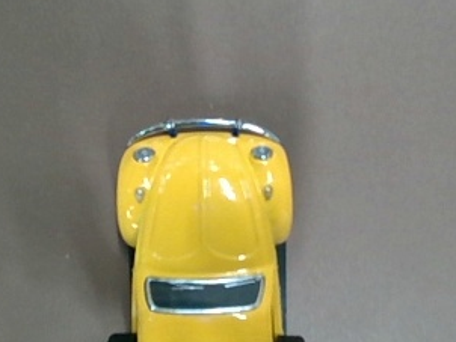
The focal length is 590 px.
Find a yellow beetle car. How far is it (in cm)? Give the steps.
Position in the image: (203, 184)
Opposite edges: (132, 306), (283, 306)
Span in pixels = 283 − 132 = 151 px
True span ≈ 3.9 cm
Distance from the camera = focal length × true span ÷ span in pixels = 590 × 3.9 ÷ 151 = 15.2 cm
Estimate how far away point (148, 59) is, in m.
0.165
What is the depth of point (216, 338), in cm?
14.4
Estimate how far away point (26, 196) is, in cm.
16.9
